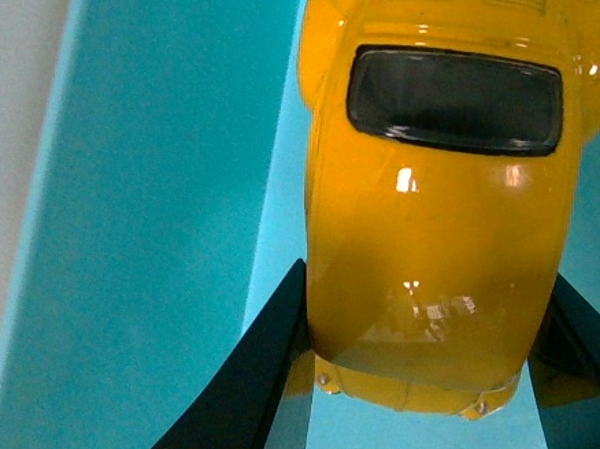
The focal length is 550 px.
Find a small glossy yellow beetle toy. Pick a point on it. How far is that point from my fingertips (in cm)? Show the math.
Where the fingertips would meet: at (406, 264), depth ≈ 10.2 cm
Small glossy yellow beetle toy: at (460, 52), depth ≈ 6.9 cm
Forward = object depth − fingertip depth = 6.9 − 10.2 = -3.3 cm
Right of the fingertips ≈ 0.4 cm
Down from the fingertips ≈ -3.4 cm
Total distance = √(forward² + right² + down²) = √((-3.3)² + 0.4² + (-3.4)²) = 4.8 cm
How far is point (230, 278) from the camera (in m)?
0.209
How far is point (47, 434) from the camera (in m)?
0.145
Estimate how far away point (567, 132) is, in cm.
7.1
